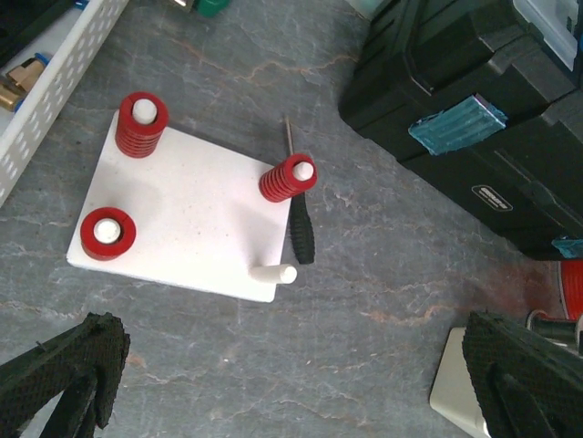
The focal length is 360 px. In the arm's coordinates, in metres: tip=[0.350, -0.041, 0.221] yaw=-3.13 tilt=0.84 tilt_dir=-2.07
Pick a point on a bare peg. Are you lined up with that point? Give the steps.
Bare peg: at (275, 272)
Spot straight below the gripper: (170, 328)
Offset right in the picture ≈ 0.062 m
Offset up in the picture ≈ 0.041 m
Picture right, in the arm's axes = (cos(yaw), sin(yaw)) = (cos(-3.13), sin(-3.13)) = (-1.000, -0.012)
Picture up, in the arm's axes = (-sin(yaw), cos(yaw)) = (0.012, -1.000)
Move = offset right · picture right + offset up · picture up = 0.062 · (-1.000, -0.012) + 0.041 · (0.012, -1.000) = (-0.062, -0.042) m
Goal = tip + move = (0.350, -0.041) + (-0.062, -0.042) = (0.288, -0.083) m
Distance to move = √((-0.062)² + (-0.042)²) = 0.075 m
Lined up (within 0.02 m)? 0.075 ≥ 0.02, so no
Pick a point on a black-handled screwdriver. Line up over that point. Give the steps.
Black-handled screwdriver: at (300, 235)
Spot straight below the gripper: (170, 328)
Offset right in the picture ≈ 0.109 m
Offset up in the picture ≈ 0.084 m
Picture right, in the arm's axes = (cos(yaw), sin(yaw)) = (cos(-3.13), sin(-3.13)) = (-1.000, -0.012)
Picture up, in the arm's axes = (-sin(yaw), cos(yaw)) = (0.012, -1.000)
Move = offset right · picture right + offset up · picture up = 0.109 · (-1.000, -0.012) + 0.084 · (0.012, -1.000) = (-0.108, -0.085) m
Goal = tip + move = (0.350, -0.041) + (-0.108, -0.085) = (0.242, -0.126) m
Distance to move = √((-0.108)² + (-0.085)²) = 0.137 m
Lined up to begin with (within 0.02 m)? 0.137 ≥ 0.02, so no
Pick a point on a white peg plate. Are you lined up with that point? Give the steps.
White peg plate: at (187, 220)
Spot straight below the gripper: (170, 328)
Offset right in the picture ≈ 0.004 m
Offset up in the picture ≈ 0.085 m
Picture right, in the arm's axes = (cos(yaw), sin(yaw)) = (cos(-3.13), sin(-3.13)) = (-1.000, -0.012)
Picture up, in the arm's axes = (-sin(yaw), cos(yaw)) = (0.012, -1.000)
Move = offset right · picture right + offset up · picture up = 0.004 · (-1.000, -0.012) + 0.085 · (0.012, -1.000) = (-0.003, -0.085) m
Goal = tip + move = (0.350, -0.041) + (-0.003, -0.085) = (0.347, -0.126) m
Distance to move = √((-0.003)² + (-0.085)²) = 0.085 m
Lined up (within 0.02 m)? 0.085 ≥ 0.02, so no
